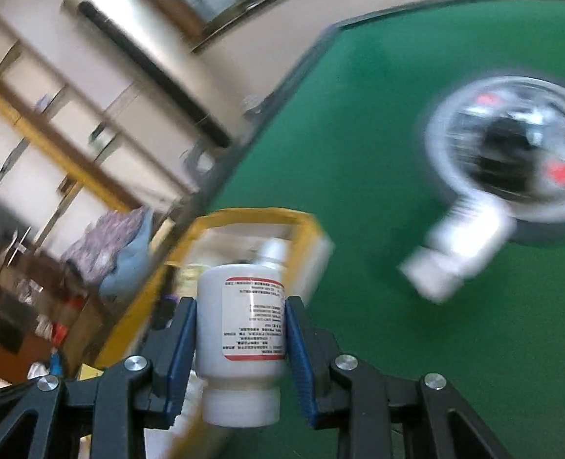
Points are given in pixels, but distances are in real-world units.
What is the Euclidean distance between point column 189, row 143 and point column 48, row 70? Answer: 46.0 inches
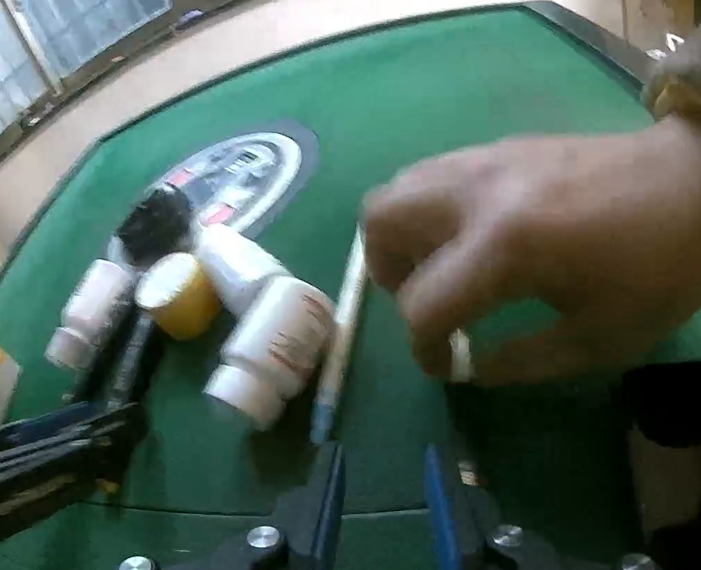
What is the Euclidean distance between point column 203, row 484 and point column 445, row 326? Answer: 5.0 inches
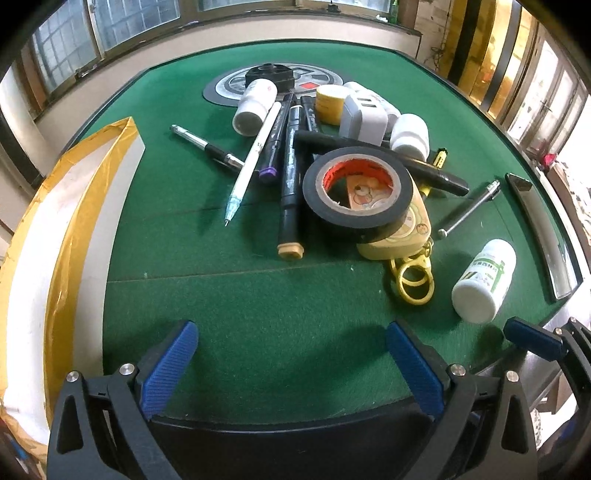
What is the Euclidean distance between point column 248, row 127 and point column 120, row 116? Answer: 12.0 inches
